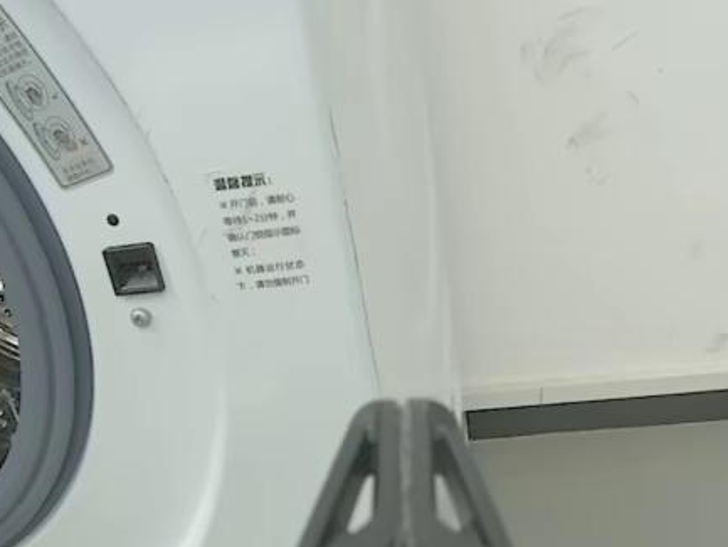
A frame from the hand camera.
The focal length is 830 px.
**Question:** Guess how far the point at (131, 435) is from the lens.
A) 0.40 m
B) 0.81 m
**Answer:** A

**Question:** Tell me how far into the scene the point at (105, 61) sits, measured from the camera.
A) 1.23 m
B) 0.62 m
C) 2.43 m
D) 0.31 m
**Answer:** D

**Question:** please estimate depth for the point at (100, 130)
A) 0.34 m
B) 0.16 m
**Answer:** A

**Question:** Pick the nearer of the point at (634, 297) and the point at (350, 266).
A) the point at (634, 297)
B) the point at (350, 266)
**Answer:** B

